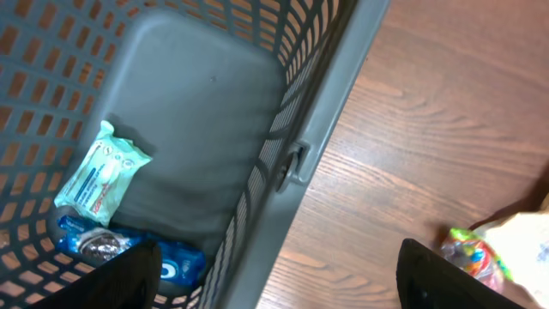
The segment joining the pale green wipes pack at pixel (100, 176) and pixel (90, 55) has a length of 14.7 cm.
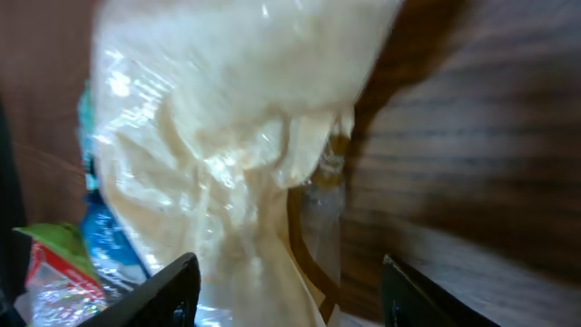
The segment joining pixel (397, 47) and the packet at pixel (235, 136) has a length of 6.6 cm.
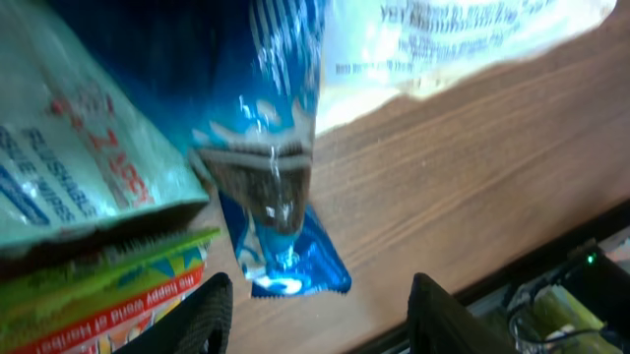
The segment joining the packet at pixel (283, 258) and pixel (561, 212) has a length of 35.3 cm.
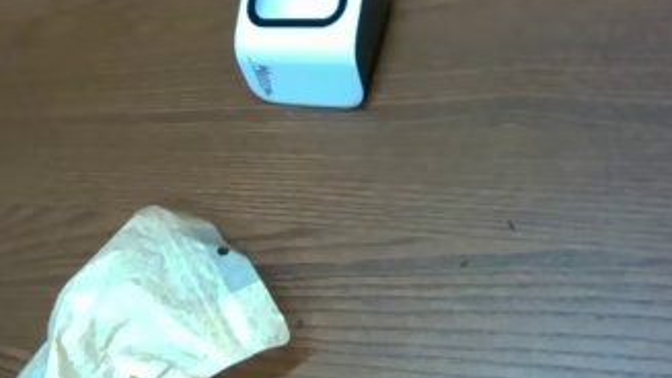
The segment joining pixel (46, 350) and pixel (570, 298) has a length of 32.6 cm.
